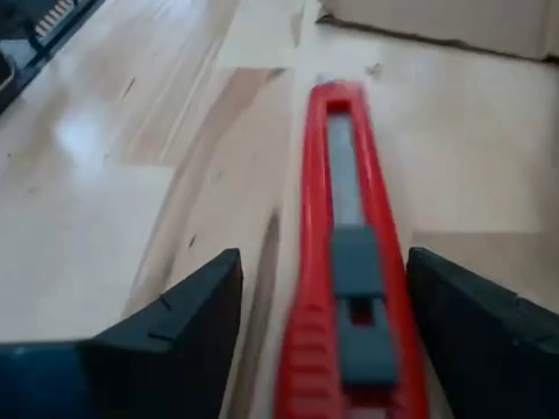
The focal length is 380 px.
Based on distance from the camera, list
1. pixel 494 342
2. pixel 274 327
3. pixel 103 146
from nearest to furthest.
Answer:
1. pixel 494 342
2. pixel 274 327
3. pixel 103 146

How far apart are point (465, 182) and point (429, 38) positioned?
0.322 feet

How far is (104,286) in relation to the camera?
0.385ft

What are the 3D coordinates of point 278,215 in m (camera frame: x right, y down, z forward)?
(0.000, 0.002, 0.129)

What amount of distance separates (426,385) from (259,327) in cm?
4.5

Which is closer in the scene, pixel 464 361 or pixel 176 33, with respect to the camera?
pixel 464 361

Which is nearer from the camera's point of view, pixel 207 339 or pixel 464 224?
pixel 207 339

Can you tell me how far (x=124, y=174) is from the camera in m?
0.148

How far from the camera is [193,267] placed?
0.119 metres

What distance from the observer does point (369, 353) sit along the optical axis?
83 mm

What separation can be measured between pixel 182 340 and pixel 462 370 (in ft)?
0.195

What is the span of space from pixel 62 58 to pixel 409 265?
21.2 centimetres

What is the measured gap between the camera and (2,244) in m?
0.131

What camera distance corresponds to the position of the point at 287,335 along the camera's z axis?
9.2 centimetres

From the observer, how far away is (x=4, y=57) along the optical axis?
181 mm

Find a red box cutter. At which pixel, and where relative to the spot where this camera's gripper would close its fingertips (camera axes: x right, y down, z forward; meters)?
[346,268], offset (0.002, -0.004, -0.011)

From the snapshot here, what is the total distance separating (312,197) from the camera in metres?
0.120

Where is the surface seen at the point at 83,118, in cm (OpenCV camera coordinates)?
(-8.8, -4.1, 17.4)
